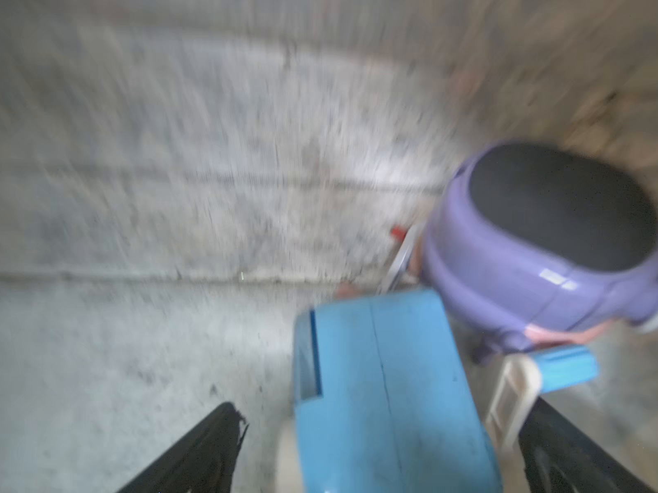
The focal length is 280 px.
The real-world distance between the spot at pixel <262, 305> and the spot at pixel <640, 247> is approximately 6.0 in.
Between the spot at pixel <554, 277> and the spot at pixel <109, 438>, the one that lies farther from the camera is the spot at pixel <109, 438>.
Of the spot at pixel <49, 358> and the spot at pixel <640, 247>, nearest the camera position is the spot at pixel <640, 247>.
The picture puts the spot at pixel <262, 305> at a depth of 6.1 in.
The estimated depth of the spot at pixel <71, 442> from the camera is 5.1 in.
